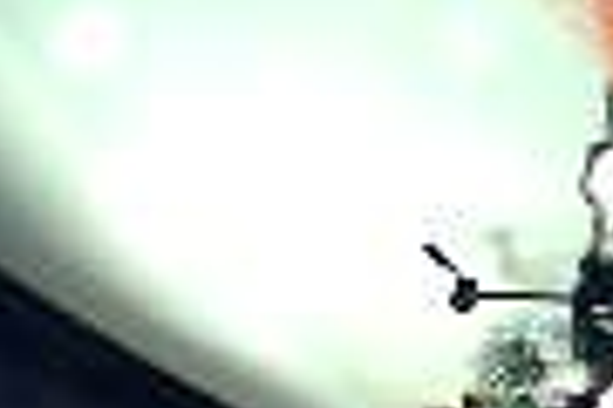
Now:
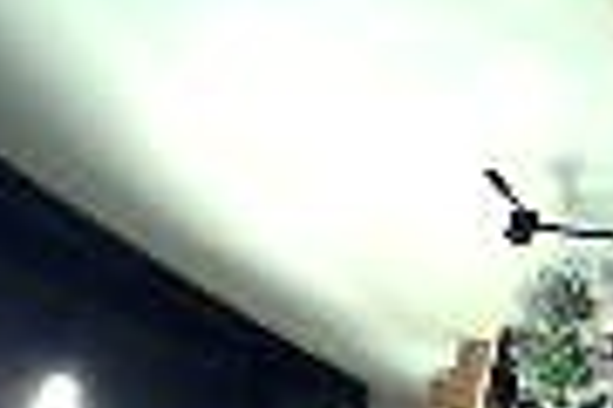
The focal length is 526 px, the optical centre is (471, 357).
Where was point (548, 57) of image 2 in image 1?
[471, 133]
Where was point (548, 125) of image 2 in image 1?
[480, 197]
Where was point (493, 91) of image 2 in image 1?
[426, 169]
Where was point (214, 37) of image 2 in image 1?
[165, 130]
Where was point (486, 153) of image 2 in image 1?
[424, 228]
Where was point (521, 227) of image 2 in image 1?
[464, 295]
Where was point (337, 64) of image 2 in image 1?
[280, 152]
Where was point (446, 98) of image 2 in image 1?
[383, 178]
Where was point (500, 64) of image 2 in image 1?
[429, 143]
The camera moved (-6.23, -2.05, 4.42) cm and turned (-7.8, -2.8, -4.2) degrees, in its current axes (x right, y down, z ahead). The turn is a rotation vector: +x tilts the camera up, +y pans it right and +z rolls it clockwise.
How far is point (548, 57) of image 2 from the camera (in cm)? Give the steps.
Same point in image 1: (471, 133)
Lens distortion: too large to triangulate
Estimated depth ≈ 96.2 cm
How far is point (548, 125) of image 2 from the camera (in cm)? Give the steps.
Same point in image 1: (480, 197)
Lens distortion: too large to triangulate
Estimated depth ≈ 116.5 cm
